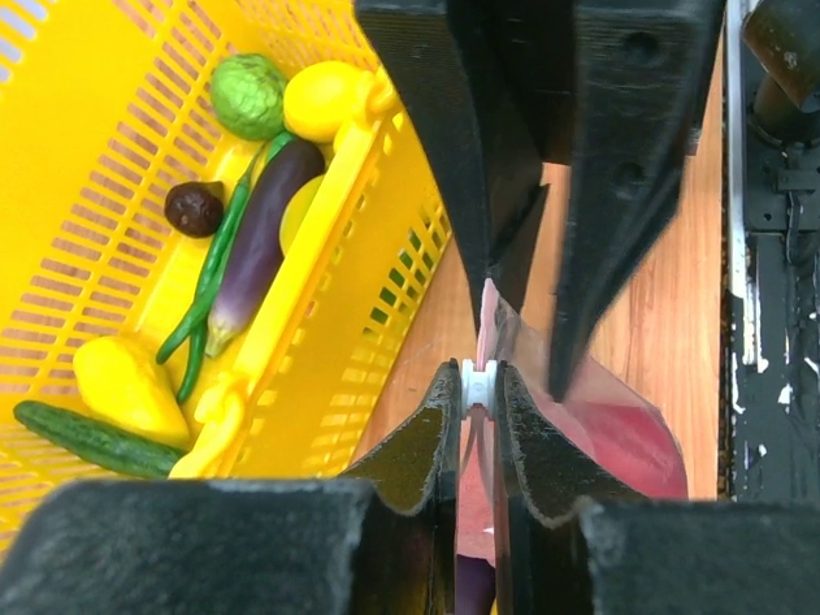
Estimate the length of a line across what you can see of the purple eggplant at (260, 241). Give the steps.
Real size ≈ 20.6 cm
Edges: (208, 354), (307, 140)
Size in the image = √((307 - 208)² + (354 - 140)²) = 236 px
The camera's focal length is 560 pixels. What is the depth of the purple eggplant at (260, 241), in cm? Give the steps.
Distance from the camera = focal length × real size / size in the image = 560 × 20.6 / 236 = 48.9 cm
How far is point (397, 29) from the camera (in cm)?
11.5
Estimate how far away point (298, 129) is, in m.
0.49
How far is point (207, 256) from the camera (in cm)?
50.3
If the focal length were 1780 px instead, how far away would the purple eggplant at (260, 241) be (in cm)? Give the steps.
Distance from the camera = focal length × real size / size in the image = 1780 × 20.6 / 236 = 155.4 cm
